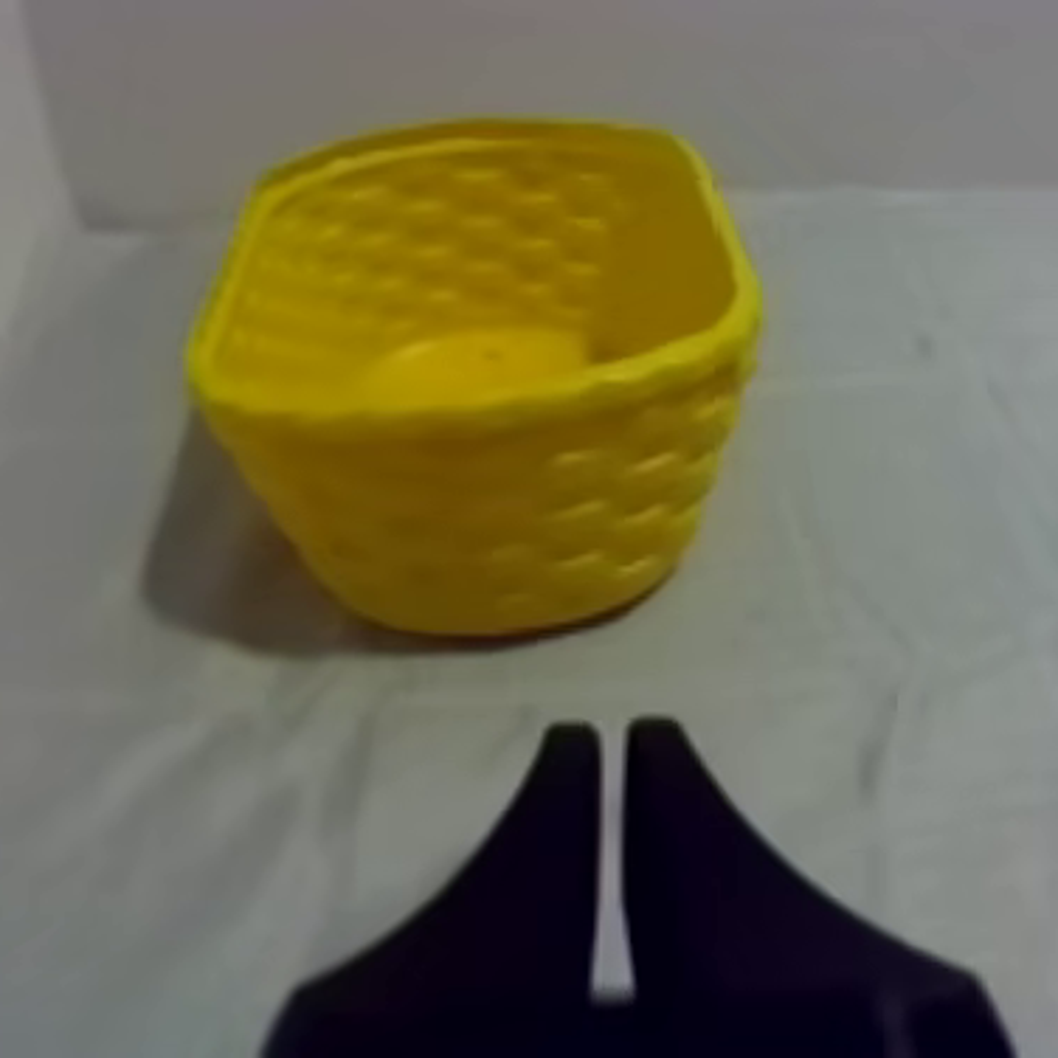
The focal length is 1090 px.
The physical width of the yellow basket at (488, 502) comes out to 17.4 centimetres.
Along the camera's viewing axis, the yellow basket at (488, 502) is 32.9 centimetres out.
